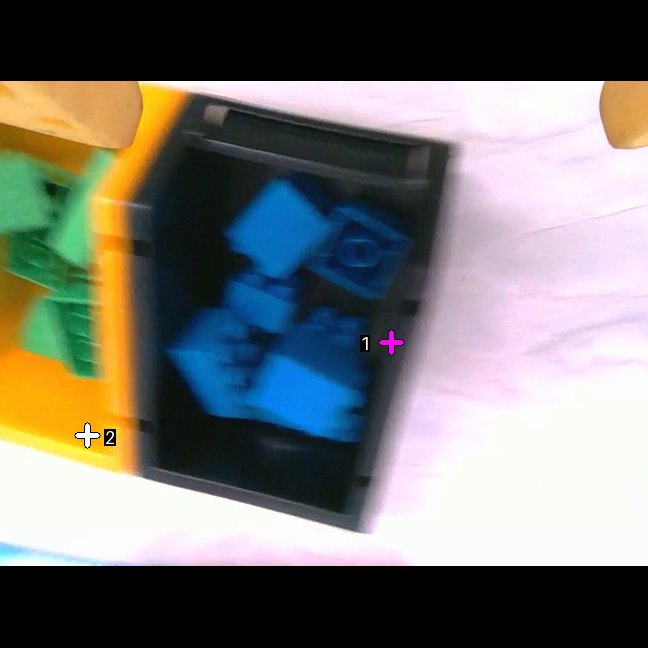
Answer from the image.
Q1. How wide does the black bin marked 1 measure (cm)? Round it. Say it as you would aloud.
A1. eleven centimetres

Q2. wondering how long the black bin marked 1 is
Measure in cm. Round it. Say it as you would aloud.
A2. eighteen centimetres

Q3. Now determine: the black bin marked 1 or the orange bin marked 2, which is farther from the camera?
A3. the orange bin

